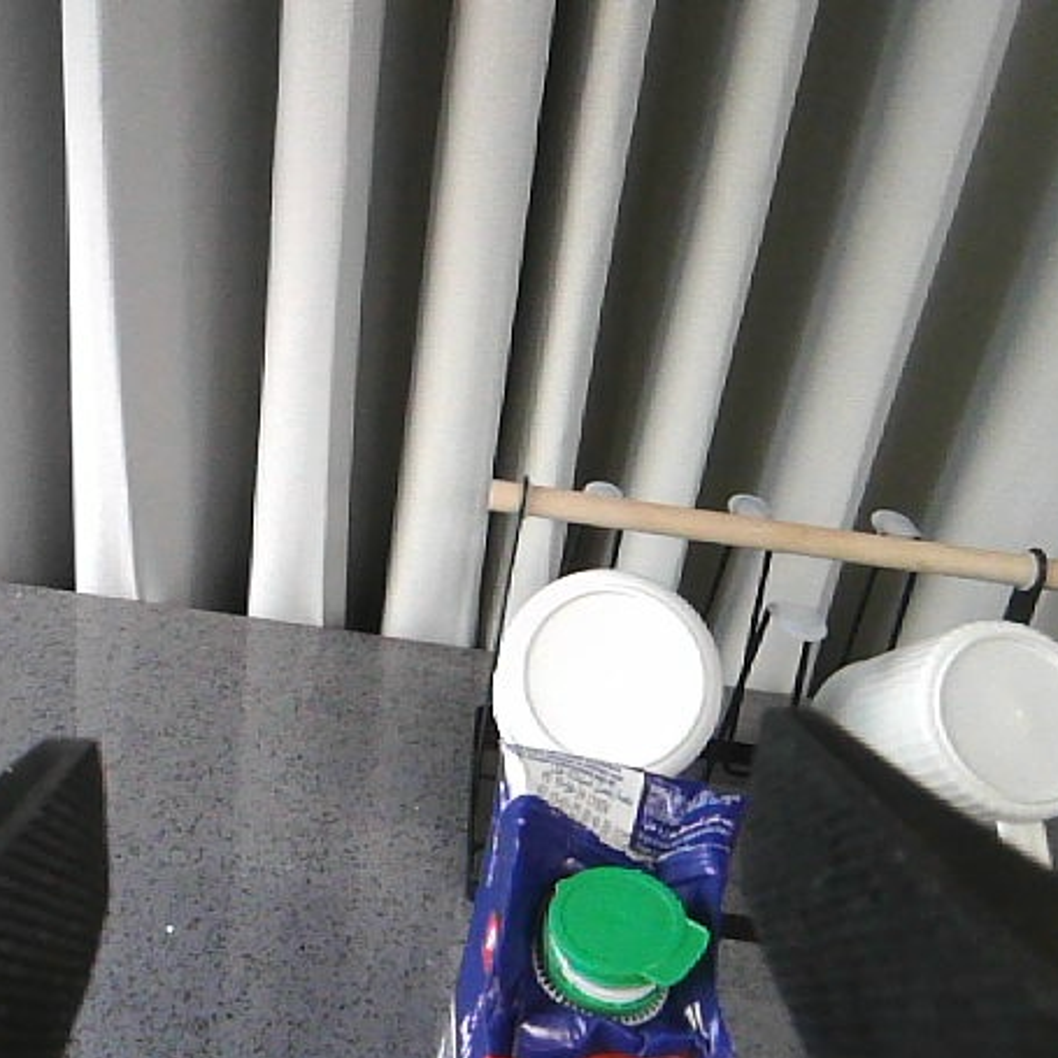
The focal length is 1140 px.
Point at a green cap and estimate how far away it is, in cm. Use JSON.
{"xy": [624, 940], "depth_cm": 24.8}
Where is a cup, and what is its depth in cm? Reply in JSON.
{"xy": [984, 710], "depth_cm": 42.9}
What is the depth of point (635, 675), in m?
0.43
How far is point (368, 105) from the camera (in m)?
0.55
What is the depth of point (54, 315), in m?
0.66
